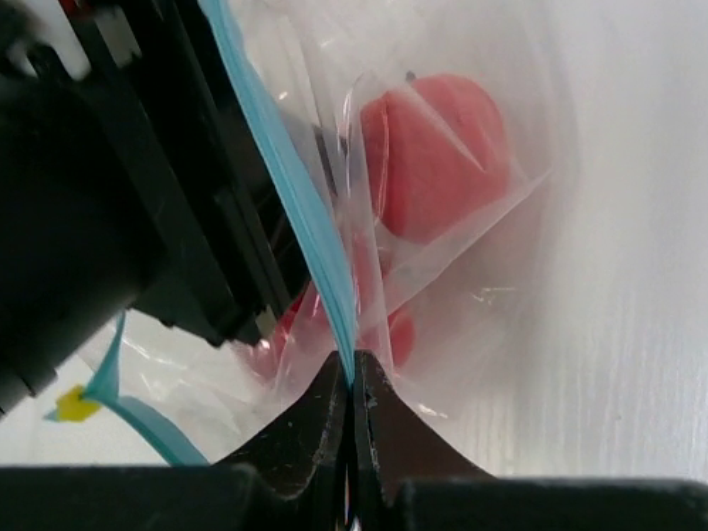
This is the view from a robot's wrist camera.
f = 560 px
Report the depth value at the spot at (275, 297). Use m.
Roughly 0.164 m
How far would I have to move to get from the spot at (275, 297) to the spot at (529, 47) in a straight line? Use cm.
Roughly 17.9 cm
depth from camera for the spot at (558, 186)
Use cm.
Roughly 24.4 cm
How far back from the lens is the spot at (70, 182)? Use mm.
Roughly 121 mm
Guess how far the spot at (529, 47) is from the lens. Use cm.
Roughly 25.9 cm
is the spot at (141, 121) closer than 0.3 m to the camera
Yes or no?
Yes
